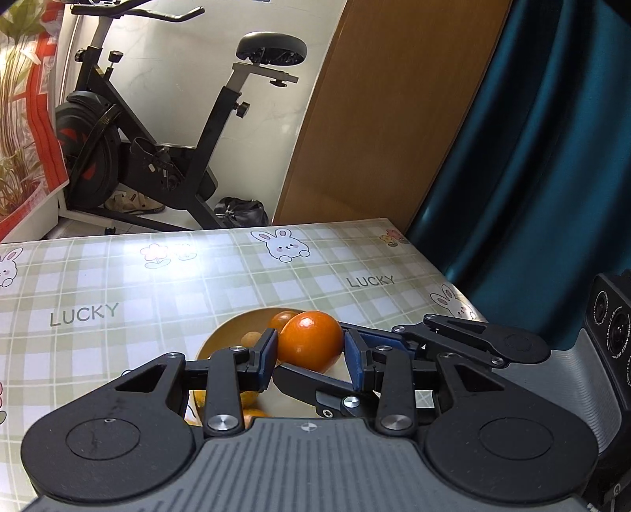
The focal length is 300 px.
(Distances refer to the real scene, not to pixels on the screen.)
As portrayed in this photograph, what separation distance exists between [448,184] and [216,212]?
0.91 meters

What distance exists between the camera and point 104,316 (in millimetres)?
270

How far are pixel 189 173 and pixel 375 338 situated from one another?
95.5 centimetres

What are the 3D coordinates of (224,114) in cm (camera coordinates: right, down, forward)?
(-25.6, -46.7, 79.5)

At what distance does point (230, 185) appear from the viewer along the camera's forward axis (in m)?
1.24

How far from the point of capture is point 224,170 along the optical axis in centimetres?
119.7

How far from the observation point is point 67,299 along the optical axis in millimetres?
262

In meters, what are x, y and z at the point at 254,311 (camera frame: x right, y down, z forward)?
(-0.058, 0.050, 0.312)

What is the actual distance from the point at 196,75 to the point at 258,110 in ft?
1.03

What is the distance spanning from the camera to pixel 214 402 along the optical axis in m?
0.07

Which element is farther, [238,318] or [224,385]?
[238,318]

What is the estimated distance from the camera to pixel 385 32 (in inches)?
15.88

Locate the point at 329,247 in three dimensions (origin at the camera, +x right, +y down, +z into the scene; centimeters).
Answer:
(3.6, -3.0, 49.9)

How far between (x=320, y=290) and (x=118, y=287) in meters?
0.27

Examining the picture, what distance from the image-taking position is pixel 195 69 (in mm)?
929

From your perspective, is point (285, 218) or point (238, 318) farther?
point (285, 218)

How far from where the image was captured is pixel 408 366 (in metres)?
0.09

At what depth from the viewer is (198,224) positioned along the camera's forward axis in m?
1.16

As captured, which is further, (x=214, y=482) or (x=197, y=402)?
(x=197, y=402)

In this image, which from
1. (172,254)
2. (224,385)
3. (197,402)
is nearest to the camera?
(224,385)

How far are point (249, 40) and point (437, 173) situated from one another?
56.9cm

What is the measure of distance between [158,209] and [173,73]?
0.61 meters

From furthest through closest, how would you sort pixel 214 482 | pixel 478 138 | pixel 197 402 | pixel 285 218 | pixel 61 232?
1. pixel 61 232
2. pixel 285 218
3. pixel 478 138
4. pixel 197 402
5. pixel 214 482
